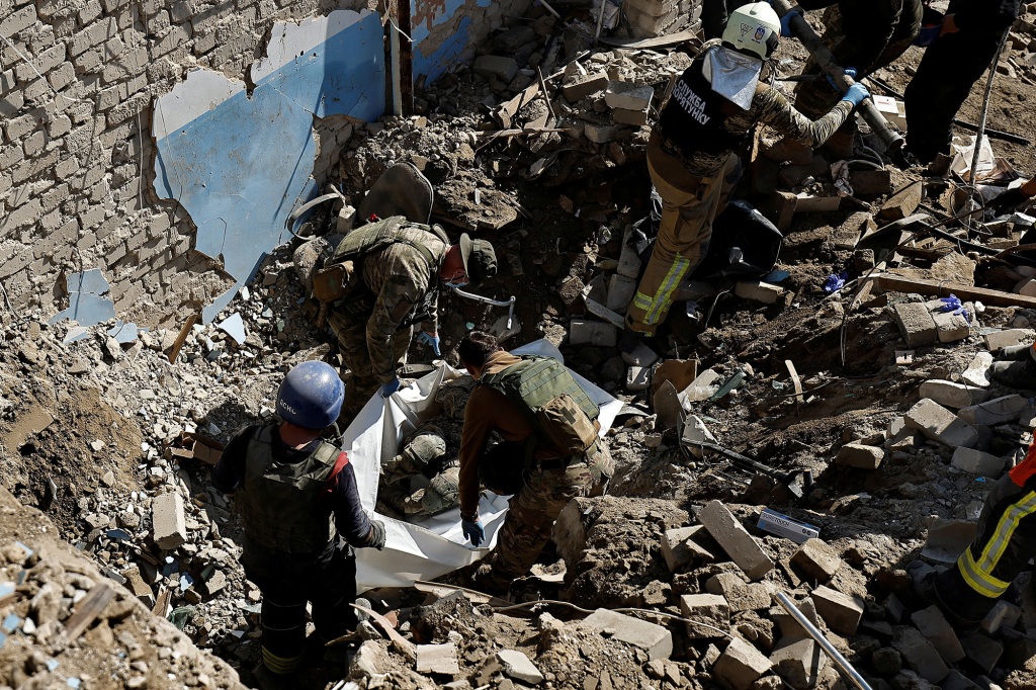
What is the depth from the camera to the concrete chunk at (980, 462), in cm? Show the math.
Opposite edges: (952, 455), (1003, 470)
Physical size across the line of sight ≈ 26.4 cm
Apparent size = √((1003 - 952)² + (470 - 455)²) = 53 px
Focal length ≈ 820 px
Depth = focal length × physical size / apparent size = 820 × 26.4 / 53 = 408.5 cm
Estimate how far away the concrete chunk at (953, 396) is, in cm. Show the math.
Opposite edges: (920, 386), (985, 400)
Physical size across the line of sight ≈ 36.3 cm
Apparent size = √((985 - 920)² + (400 - 386)²) = 66 px
Depth = focal length × physical size / apparent size = 820 × 36.3 / 66 = 451.0 cm
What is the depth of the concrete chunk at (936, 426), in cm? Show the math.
Opposite edges: (910, 408), (975, 444)
Physical size across the line of sight ≈ 38.9 cm
Apparent size = √((975 - 910)² + (444 - 408)²) = 74 px
Depth = focal length × physical size / apparent size = 820 × 38.9 / 74 = 431.1 cm
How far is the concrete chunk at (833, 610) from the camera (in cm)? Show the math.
Opposite edges: (810, 596), (861, 616)
Physical size across the line of sight ≈ 22.4 cm
Apparent size = √((861 - 810)² + (616 - 596)²) = 55 px
Depth = focal length × physical size / apparent size = 820 × 22.4 / 55 = 334.0 cm
